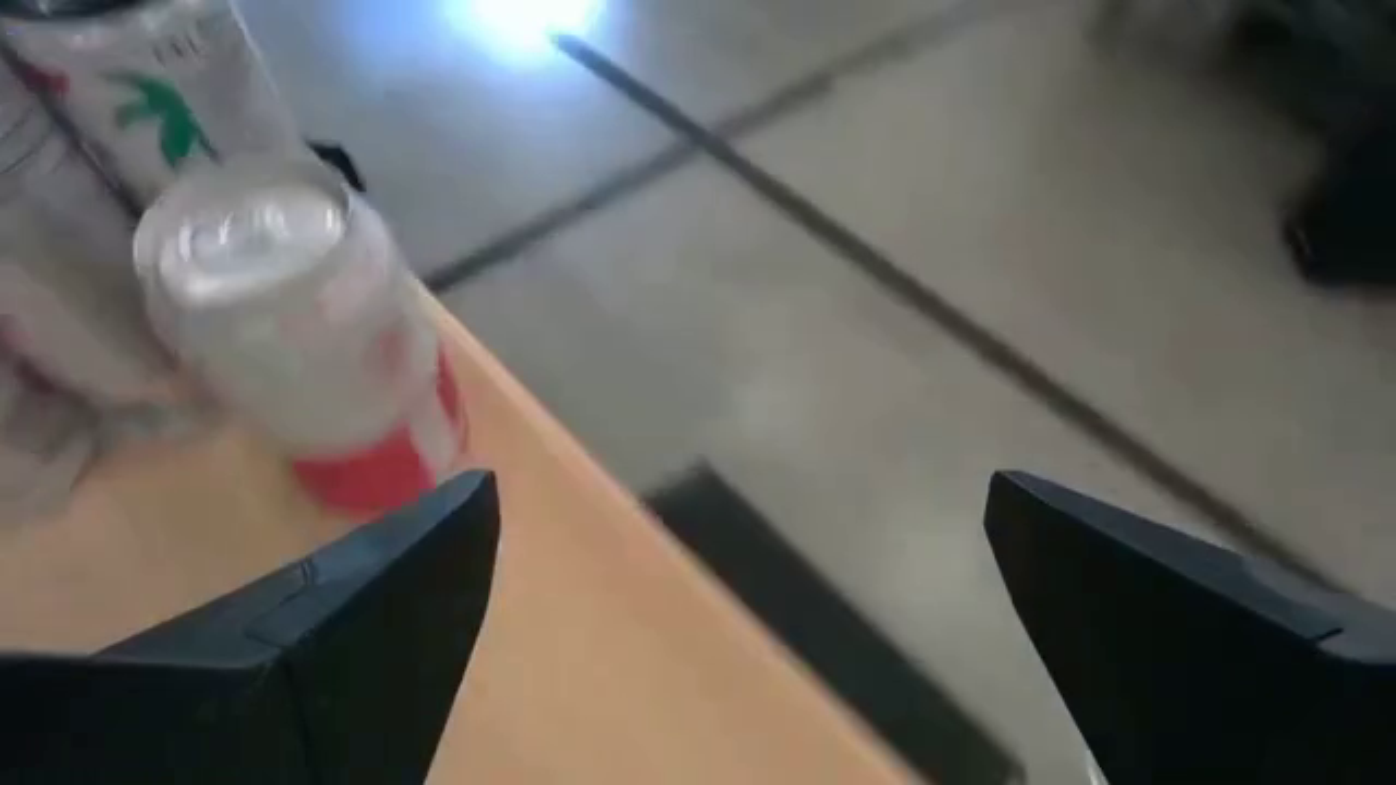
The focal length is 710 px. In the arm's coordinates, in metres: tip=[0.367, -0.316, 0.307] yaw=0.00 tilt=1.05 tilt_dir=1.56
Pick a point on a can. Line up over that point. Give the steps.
Can: at (284, 297)
Spot straight below the gripper: (719, 755)
Offset right in the picture ≈ -0.114 m
Offset up in the picture ≈ 0.076 m
Picture right, in the arm's axes = (cos(yaw), sin(yaw)) = (cos(0.00), sin(0.00)) = (1.000, 0.000)
Picture up, in the arm's axes = (-sin(yaw), cos(yaw)) = (0.000, 1.000)
Move = offset right × picture right + offset up × picture up = -0.114 × (1.000, 0.000) + 0.076 × (0.000, 1.000) = (-0.114, 0.076) m
New position = tip + move = (0.367, -0.316) + (-0.114, 0.076) = (0.253, -0.240) m
Length of the move = √((-0.114)² + 0.076²) = 0.137 m
Lined up before the move (within 0.02 m)? 0.137 ≥ 0.02, so no
